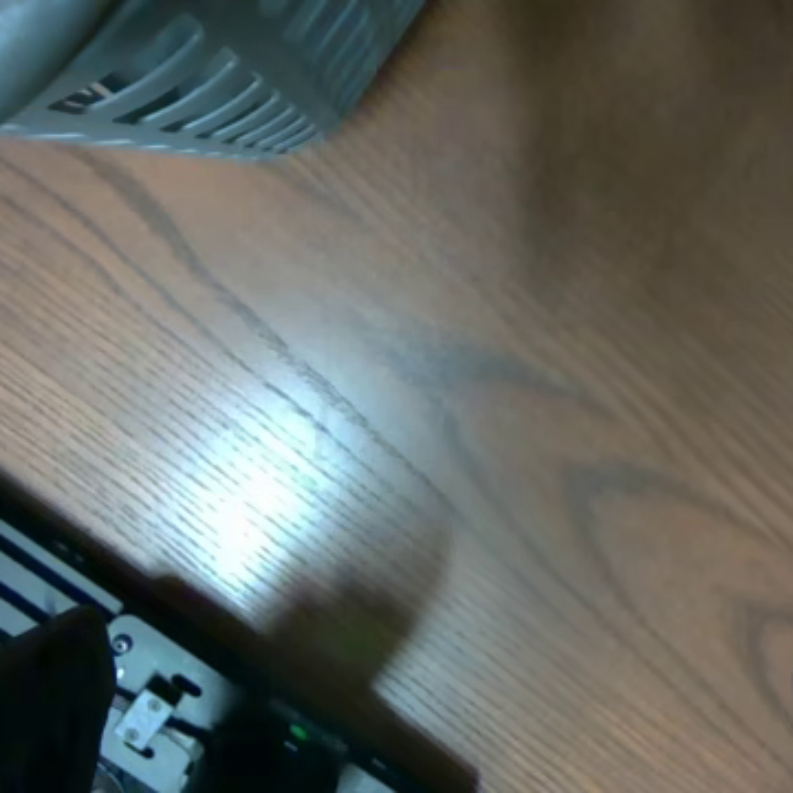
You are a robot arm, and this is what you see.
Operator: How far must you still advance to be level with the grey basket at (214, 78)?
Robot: 8.5 cm
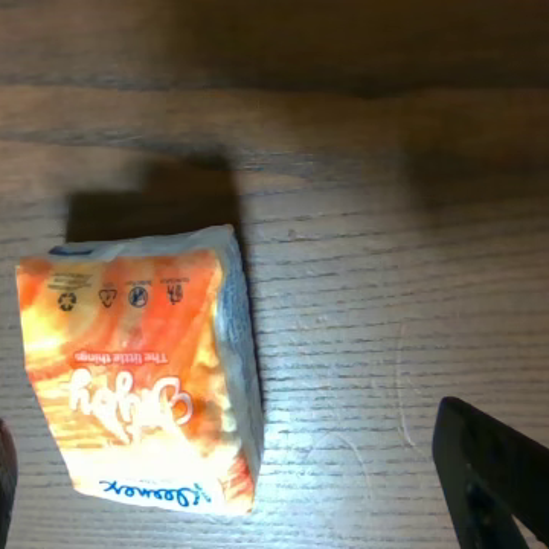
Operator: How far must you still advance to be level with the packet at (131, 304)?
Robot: 2.6 cm
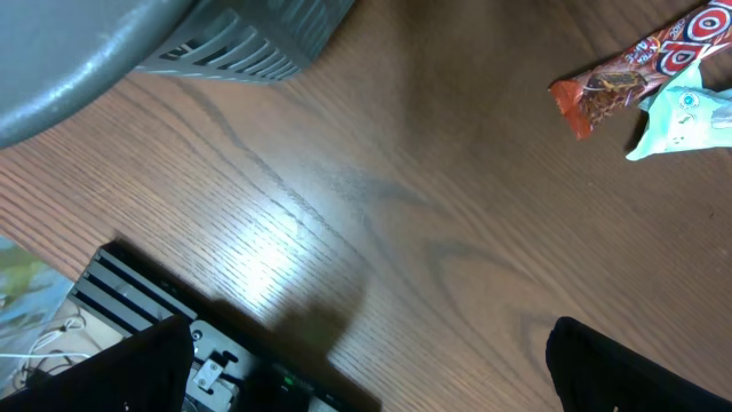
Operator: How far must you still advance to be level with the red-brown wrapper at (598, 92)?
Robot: 24.5 cm
